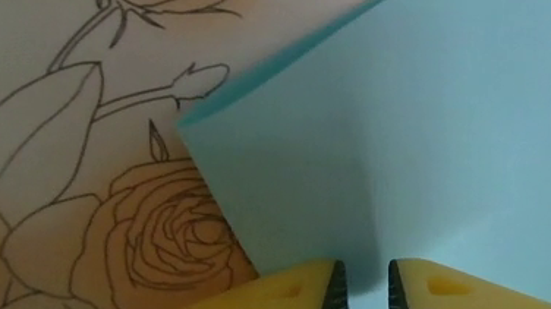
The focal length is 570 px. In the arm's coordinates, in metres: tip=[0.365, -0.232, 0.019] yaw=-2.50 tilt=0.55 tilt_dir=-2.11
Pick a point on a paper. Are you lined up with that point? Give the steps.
Paper: pixel (494, 123)
Spot straight below the gripper: (362, 278)
Gap right in the picture ≈ 0.026 m
Gap up in the picture ≈ 0.023 m
Picture right, in the arm's axes = (cos(yaw), sin(yaw)) = (cos(-2.50), sin(-2.50)) = (-0.801, -0.598)
Picture up, in the arm's axes = (-sin(yaw), cos(yaw)) = (0.598, -0.801)
Move = gap right × picture right + gap up × picture up = 0.026 × (-0.801, -0.598) + 0.023 × (0.598, -0.801) = (-0.007, -0.034) m
Goal = tip + move = (0.365, -0.232) + (-0.007, -0.034) = (0.358, -0.266) m
Distance to move = √((-0.007)² + (-0.034)²) = 0.035 m
Lined up (within 0.02 m)? 0.035 ≥ 0.02, so no
